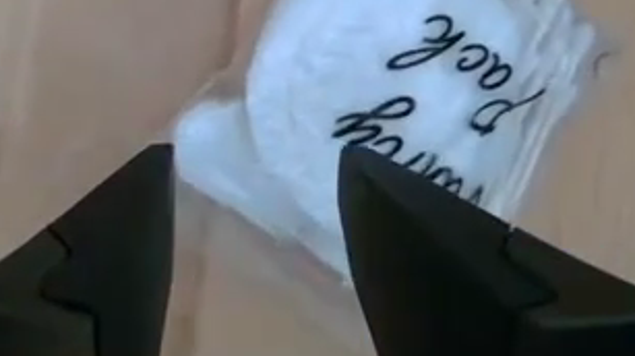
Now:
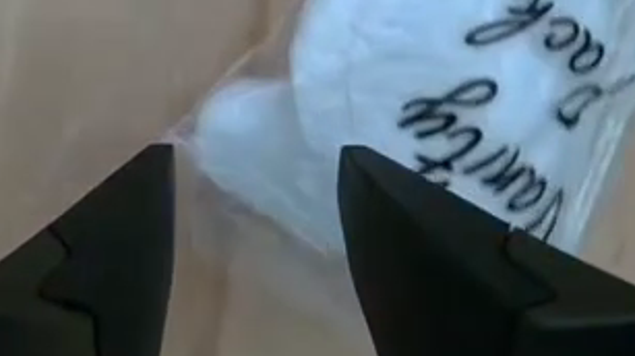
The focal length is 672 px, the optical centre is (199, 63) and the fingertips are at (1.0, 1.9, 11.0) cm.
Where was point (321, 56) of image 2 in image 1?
[269, 81]
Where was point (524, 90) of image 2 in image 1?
[440, 104]
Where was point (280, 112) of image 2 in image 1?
[238, 127]
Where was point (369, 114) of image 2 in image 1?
[308, 127]
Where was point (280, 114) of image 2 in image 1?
[238, 128]
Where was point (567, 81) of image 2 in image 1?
[478, 96]
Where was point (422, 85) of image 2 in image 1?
[353, 103]
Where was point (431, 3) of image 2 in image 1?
[359, 35]
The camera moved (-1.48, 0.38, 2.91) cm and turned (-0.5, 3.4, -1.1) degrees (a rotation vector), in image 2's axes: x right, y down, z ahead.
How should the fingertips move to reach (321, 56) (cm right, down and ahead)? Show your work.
Match in image 1: (269, 81)
Lens distortion: small
With the camera's turn undone = (269, 81) rotated by (0.5, -3.4, 1.1) degrees = (229, 76)
Shift in x = 229 - 321 = -92 px
Pixels from centre = 229 - 199 = 30 px
Depth = (focal length · move right - pixels from centre · move ahead) / shift = (672 · (-1.48) - 30 · 2.91) / (-92) = (-994.56 - 87.3) / (-92) = -1081.86 / (-92) = 11.8 cm
Right of the camera = (x - centre x) · depth / focal length = (321 - 199) · 11.8 / 672 = 2.1 cm
Down from the camera = (y - centre y) · depth / focal length = (56 - 63) · 11.8 / 672 = -0.1 cm
From the fingertips = (right, down, depth) - fingertips = (2.1, -0.1, 11.8) - (1.0, 1.9, 11.0) = (1.1, -2.0, 0.8) cm
Between the fingers? maybe
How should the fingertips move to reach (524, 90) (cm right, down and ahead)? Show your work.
Match in image 1: (440, 104)
Lens distortion: small
With the camera's turn undone = (440, 104) rotated by (0.5, -3.4, 1.1) degrees = (395, 102)
Shift in x = 395 - 524 = -129 px
Pixels from centre = 395 - 199 = 196 px
Depth = (focal length · move right - pixels from centre · move ahead) / shift = (672 · (-1.48) - 196 · 2.91) / (-129) = (-994.56 - 570.36) / (-129) = -1564.92 / (-129) = 12.1 cm
Right of the camera = (x - centre x) · depth / focal length = (524 - 199) · 12.1 / 672 = 5.9 cm
Down from the camera = (y - centre y) · depth / focal length = (90 - 63) · 12.1 / 672 = 0.5 cm
From the fingertips = (right, down, depth) - fingertips = (5.9, 0.5, 12.1) - (1.0, 1.9, 11.0) = (4.9, -1.4, 1.1) cm
Between the fingers? no
